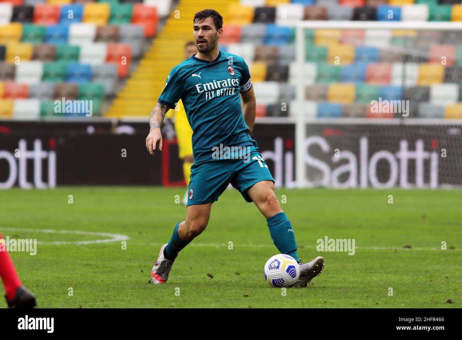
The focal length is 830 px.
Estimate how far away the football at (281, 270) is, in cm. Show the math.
Opposite edges: (263, 270), (299, 270)
Physical size: about 24.9 cm
Size in the image = 299 - 263 = 36 px
Depth = focal length * physical size / size in the image = 830 * 24.9 / 36 = 574.1 cm
